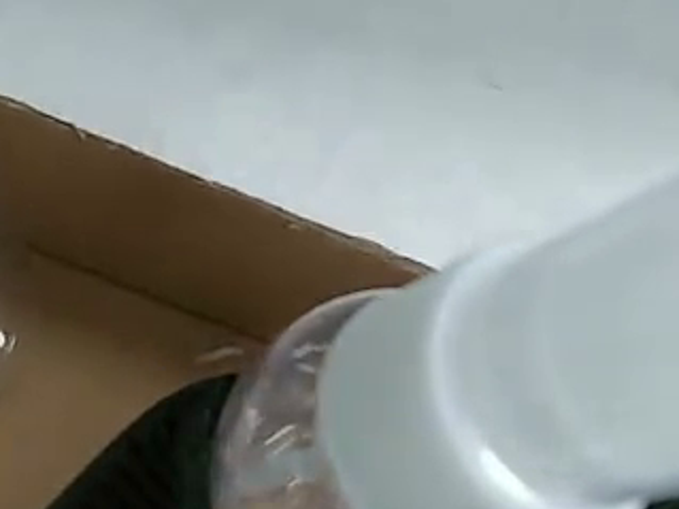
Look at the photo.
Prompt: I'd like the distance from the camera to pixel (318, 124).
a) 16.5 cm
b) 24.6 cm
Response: b

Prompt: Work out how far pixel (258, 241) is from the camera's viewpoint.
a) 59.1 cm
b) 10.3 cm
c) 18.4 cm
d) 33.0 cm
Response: c

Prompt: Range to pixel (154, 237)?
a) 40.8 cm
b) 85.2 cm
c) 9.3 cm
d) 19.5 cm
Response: d

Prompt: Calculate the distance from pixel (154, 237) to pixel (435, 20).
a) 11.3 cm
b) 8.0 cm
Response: a

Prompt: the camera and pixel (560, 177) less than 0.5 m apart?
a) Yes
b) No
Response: a

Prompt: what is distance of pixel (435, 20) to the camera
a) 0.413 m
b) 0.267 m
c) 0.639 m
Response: b

